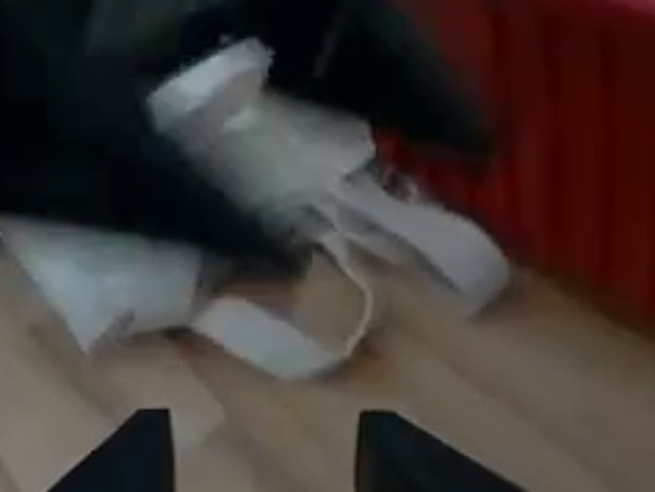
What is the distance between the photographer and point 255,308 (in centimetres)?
59.8

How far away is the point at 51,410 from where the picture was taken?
0.589 meters

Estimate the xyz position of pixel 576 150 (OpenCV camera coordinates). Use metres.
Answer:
(0.117, -0.045, 0.458)

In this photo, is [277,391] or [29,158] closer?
[29,158]

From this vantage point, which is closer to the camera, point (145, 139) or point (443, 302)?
point (145, 139)

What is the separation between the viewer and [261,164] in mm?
663

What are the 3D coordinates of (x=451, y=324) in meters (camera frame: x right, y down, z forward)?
(0.075, 0.050, 0.576)

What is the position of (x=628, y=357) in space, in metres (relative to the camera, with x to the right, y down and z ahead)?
(0.167, 0.064, 0.535)

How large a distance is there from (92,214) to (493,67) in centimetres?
32.3

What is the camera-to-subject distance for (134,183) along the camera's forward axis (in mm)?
164

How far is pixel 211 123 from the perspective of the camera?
27.15 inches

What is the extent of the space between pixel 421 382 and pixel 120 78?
407mm

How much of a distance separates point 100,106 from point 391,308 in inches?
17.44

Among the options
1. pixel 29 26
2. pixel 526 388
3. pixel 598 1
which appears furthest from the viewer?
pixel 526 388

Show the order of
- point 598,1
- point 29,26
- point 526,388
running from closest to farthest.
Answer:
point 29,26
point 598,1
point 526,388

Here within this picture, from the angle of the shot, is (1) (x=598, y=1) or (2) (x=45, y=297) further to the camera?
(2) (x=45, y=297)

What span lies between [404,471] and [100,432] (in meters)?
0.511

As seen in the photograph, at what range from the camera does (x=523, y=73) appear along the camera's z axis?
451mm

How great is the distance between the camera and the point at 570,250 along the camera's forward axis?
523 millimetres

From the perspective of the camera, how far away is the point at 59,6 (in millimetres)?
172

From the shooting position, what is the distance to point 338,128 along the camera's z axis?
67.5cm

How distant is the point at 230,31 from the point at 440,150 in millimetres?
65

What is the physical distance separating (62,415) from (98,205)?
0.448 m
